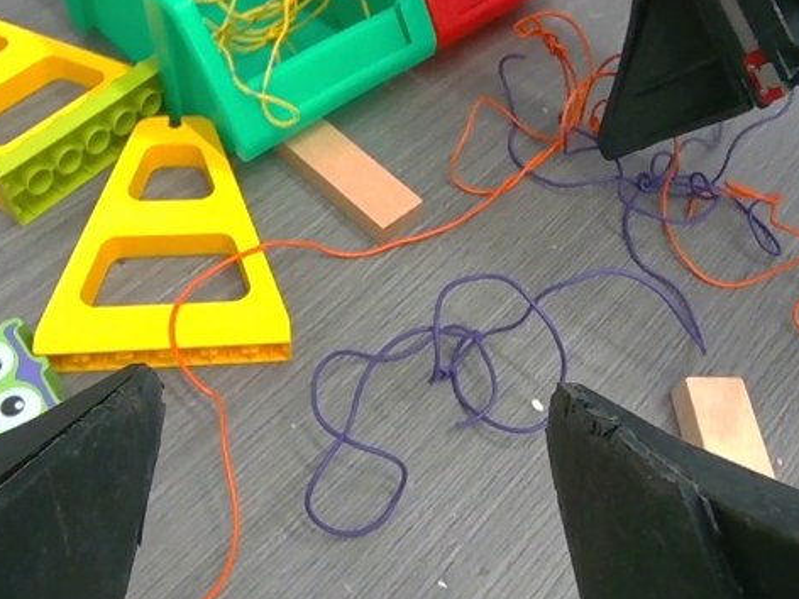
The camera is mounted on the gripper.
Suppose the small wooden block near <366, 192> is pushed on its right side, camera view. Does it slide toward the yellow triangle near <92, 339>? yes
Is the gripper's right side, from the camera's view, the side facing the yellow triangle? no
